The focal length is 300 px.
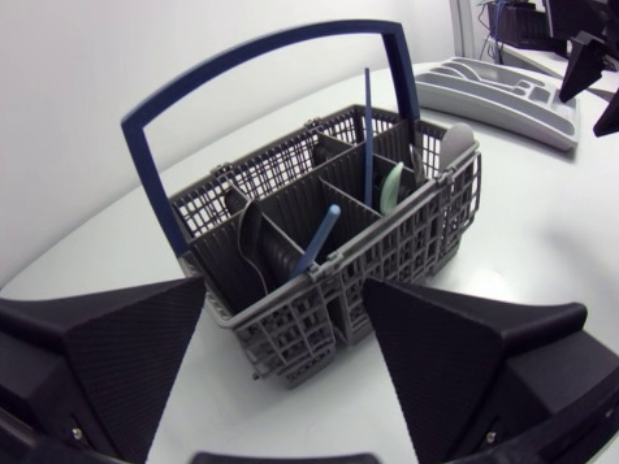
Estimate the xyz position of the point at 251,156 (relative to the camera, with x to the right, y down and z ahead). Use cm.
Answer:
(-5.0, -6.5, 24.5)

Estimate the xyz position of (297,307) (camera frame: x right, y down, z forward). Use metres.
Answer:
(-0.006, 0.039, 0.149)

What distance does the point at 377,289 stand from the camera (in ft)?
0.326

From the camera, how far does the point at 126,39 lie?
39.6cm

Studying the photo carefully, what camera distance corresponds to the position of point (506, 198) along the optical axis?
0.995 feet

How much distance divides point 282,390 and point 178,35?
0.630 m

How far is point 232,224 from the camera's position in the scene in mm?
183

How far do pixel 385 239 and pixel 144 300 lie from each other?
129 millimetres

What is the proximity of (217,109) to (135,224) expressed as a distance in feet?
1.063

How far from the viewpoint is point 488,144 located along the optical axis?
1.279 feet

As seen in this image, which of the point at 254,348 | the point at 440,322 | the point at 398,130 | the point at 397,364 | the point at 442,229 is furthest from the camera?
the point at 398,130

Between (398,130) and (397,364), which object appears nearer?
(397,364)

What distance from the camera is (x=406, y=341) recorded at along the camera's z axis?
79mm

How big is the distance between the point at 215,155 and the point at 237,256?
0.419 meters

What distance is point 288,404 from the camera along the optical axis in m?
0.200

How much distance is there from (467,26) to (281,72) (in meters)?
0.649

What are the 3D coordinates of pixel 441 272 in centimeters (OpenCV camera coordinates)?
(12.5, 4.0, 25.9)

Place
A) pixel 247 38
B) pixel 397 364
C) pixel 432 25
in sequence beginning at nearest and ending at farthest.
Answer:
pixel 397 364, pixel 247 38, pixel 432 25

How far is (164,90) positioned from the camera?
11.7 centimetres

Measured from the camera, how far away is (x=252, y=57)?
0.132 m

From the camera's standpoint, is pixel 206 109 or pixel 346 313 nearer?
pixel 346 313

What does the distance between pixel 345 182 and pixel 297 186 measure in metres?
0.042

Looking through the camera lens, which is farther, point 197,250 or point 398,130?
point 398,130
